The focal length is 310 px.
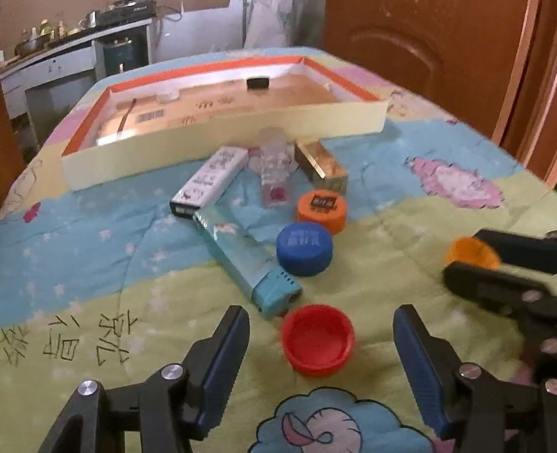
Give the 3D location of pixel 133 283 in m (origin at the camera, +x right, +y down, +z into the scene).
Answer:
(-0.081, 0.030, 0.153)

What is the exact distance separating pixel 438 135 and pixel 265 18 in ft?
4.626

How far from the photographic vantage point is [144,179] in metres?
0.227

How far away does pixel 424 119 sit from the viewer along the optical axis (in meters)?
0.326

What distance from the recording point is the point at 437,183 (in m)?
0.219

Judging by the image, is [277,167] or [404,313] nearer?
[404,313]

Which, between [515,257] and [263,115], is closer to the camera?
[515,257]

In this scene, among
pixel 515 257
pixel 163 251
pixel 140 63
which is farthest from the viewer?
pixel 140 63

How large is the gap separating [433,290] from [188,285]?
0.129m

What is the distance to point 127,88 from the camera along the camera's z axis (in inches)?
14.58

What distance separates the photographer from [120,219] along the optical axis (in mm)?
192

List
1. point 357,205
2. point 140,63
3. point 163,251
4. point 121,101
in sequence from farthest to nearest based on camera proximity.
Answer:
point 140,63 → point 121,101 → point 357,205 → point 163,251

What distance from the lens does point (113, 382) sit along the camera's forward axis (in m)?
0.111

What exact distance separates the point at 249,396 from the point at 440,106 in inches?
29.85

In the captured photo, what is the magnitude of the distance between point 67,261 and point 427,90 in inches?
31.58

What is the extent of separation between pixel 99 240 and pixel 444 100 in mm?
744

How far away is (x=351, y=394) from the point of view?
109 mm

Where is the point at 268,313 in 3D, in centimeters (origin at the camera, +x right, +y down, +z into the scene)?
(-0.5, 3.9, 13.5)

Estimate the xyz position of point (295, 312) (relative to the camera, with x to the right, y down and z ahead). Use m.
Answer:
(0.007, 0.037, 0.127)

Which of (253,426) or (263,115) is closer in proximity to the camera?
(253,426)

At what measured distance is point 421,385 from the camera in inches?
3.00

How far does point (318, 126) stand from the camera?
0.259 m

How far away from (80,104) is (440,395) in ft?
1.937
